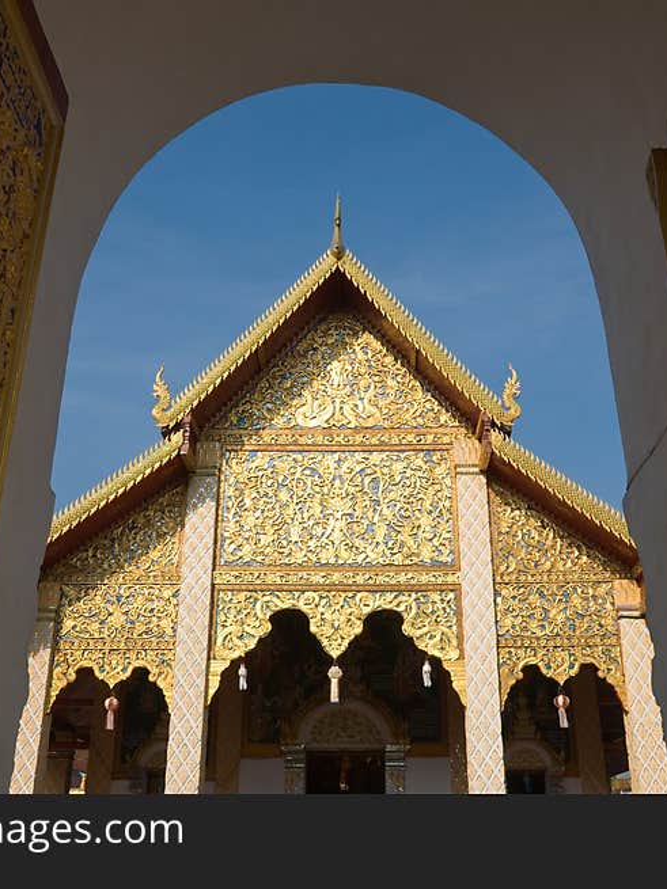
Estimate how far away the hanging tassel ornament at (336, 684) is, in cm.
623.8
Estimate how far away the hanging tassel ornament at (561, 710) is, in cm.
629.7
